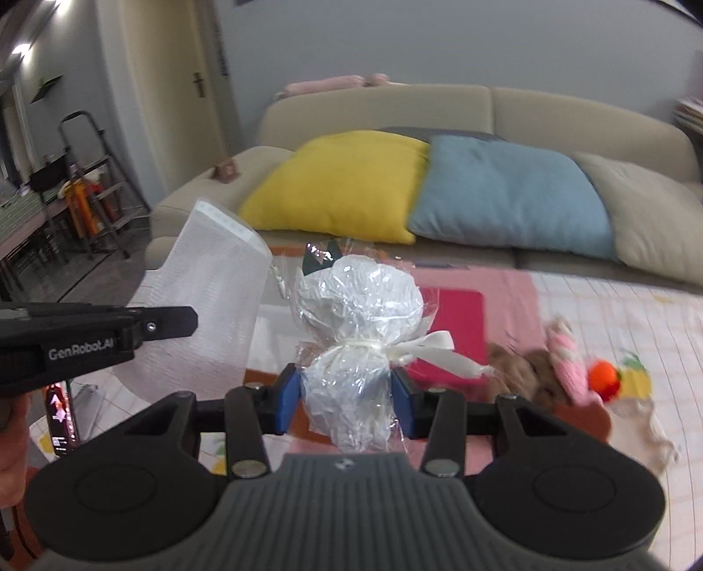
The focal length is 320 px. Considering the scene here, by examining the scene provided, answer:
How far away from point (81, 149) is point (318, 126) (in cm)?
217.2

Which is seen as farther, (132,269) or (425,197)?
(132,269)

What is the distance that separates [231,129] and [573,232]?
9.569 feet

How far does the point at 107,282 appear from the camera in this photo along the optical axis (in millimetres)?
1626

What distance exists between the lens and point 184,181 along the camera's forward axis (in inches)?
93.43

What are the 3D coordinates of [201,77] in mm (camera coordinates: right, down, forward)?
(-1289, -1944, 2247)

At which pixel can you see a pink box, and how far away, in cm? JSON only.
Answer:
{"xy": [457, 325], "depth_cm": 29.3}

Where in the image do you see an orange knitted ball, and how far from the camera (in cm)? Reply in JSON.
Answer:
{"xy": [604, 377], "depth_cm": 29.5}

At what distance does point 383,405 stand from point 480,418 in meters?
0.05

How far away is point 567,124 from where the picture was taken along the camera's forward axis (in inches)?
34.49

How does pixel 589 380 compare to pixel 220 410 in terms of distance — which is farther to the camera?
pixel 589 380

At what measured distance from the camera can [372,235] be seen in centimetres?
61.7

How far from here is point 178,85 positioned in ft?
6.75

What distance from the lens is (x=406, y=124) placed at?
1.10 m

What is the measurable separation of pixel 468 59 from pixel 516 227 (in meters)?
0.98

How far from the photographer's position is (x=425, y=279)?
53.8 cm

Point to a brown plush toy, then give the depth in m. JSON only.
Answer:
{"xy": [522, 374], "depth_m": 0.298}

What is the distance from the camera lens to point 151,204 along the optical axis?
206.0cm

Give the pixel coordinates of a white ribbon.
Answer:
(431, 346)

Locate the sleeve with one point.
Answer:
(211,299)

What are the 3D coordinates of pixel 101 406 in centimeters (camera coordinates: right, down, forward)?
(-39.0, 17.5, 39.6)

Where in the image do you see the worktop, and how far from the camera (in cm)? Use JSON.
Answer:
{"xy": [615, 307], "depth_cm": 40.4}

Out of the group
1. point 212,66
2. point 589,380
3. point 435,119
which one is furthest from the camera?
point 212,66
